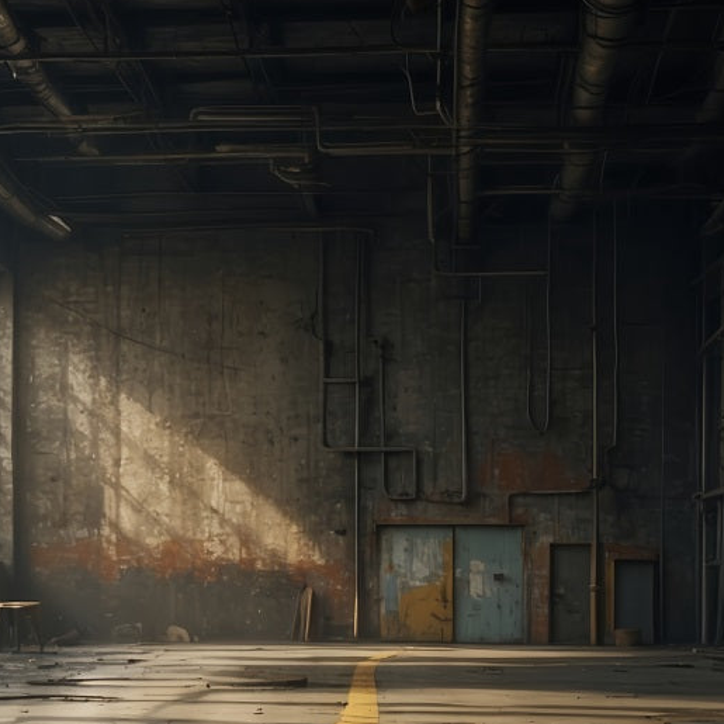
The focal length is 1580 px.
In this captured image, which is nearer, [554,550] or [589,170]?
[589,170]

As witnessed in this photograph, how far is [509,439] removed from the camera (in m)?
25.8

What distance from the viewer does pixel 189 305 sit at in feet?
86.8

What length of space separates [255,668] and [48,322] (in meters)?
11.2

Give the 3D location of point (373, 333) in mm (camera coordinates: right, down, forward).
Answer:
(183, -459, 26156)

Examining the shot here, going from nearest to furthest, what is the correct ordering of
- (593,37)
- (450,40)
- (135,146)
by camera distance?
(593,37), (450,40), (135,146)

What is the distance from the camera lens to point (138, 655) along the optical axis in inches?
811

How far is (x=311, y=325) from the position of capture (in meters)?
26.2

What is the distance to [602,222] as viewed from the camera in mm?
26077

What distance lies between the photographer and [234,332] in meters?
26.4

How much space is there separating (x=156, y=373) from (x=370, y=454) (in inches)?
151

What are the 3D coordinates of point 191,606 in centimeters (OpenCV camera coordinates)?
(-281, 404, 2591)

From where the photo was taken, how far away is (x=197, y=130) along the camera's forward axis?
779 inches

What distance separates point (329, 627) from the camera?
25.7 meters

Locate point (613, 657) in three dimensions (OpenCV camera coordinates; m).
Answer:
(3.30, 3.87, 20.63)

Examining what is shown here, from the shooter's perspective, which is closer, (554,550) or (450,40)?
(450,40)

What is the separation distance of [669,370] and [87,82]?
34.9 feet

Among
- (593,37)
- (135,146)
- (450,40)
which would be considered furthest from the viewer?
(135,146)

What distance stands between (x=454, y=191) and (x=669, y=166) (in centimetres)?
376

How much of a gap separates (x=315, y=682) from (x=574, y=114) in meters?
7.59

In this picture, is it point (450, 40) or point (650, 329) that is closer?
point (450, 40)

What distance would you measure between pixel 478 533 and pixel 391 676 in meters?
10.7

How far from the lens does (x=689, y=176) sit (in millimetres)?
24431
